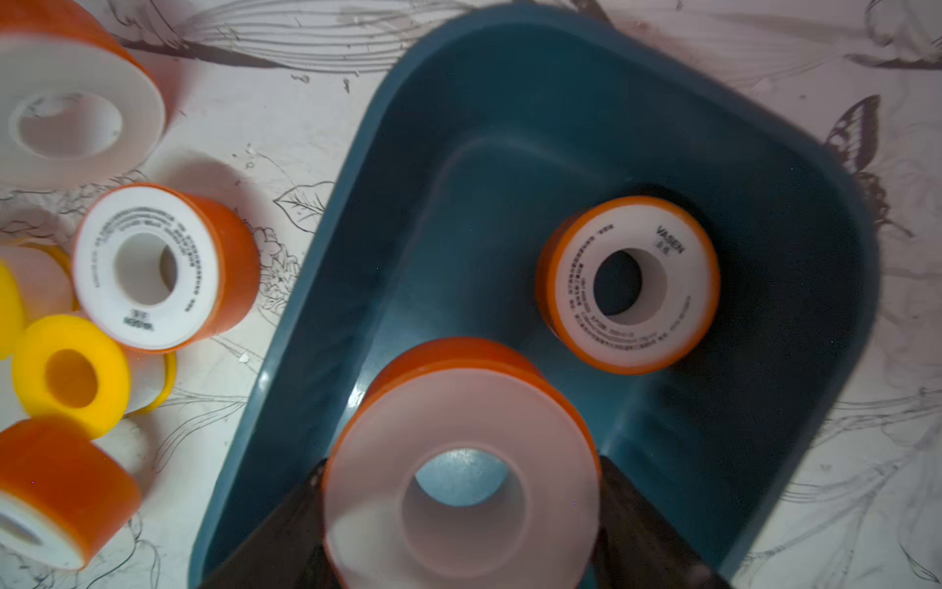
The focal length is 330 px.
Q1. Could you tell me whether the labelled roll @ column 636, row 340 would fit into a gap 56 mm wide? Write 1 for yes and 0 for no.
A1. 0

